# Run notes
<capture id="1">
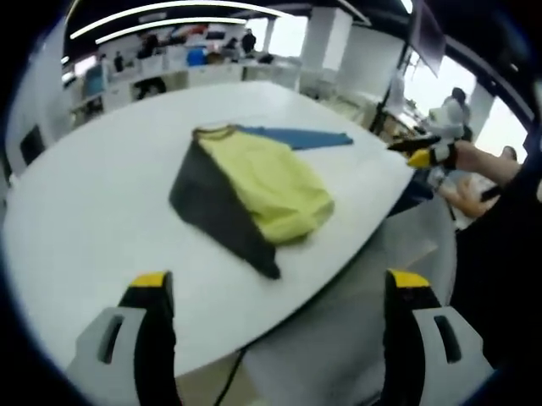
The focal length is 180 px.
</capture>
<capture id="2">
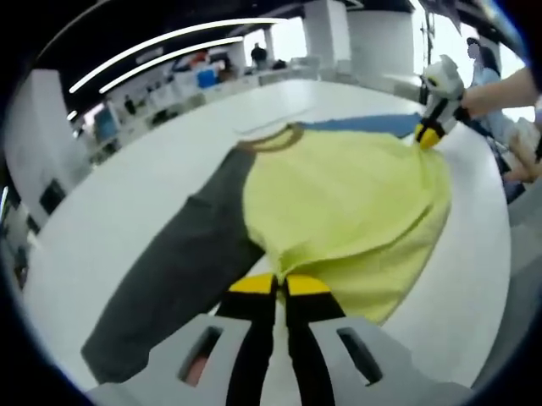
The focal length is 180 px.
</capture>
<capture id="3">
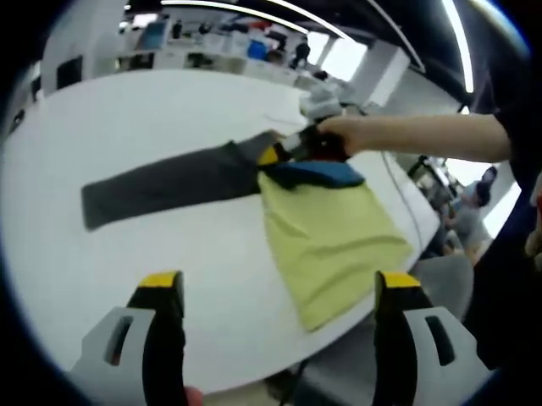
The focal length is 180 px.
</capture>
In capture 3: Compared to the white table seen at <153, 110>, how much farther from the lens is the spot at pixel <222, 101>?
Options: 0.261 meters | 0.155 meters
0.155 meters
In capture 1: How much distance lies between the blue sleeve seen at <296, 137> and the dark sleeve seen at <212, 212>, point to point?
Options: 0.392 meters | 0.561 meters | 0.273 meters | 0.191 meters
0.392 meters
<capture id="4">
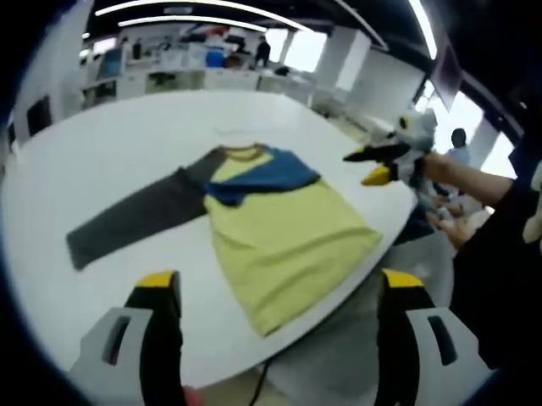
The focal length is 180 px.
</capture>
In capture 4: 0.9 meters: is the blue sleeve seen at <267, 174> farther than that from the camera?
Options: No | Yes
No
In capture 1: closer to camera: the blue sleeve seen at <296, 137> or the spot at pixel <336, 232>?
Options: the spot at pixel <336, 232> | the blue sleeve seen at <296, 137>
the spot at pixel <336, 232>
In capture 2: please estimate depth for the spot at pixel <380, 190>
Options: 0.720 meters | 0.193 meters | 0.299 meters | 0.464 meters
0.193 meters
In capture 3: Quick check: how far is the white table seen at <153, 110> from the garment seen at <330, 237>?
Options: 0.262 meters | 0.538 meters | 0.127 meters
0.538 meters
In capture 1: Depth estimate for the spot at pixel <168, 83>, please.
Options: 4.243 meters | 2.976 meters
2.976 meters
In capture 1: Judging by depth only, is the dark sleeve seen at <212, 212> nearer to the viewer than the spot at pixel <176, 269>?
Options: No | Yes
No
